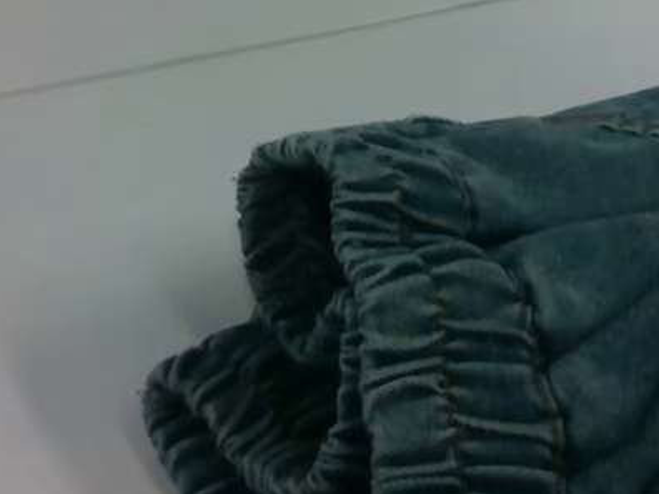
the spot at pixel (x=350, y=64) depth from viewpoint = 41.5 cm
the spot at pixel (x=52, y=172) camera range = 33.3 cm
the spot at pixel (x=52, y=172) to the spot at pixel (x=52, y=376) dist = 9.3 cm
the spot at pixel (x=92, y=251) range from camera = 30.4 cm
greater camera distance (the spot at pixel (x=14, y=152), the spot at pixel (x=52, y=376)) = the spot at pixel (x=14, y=152)
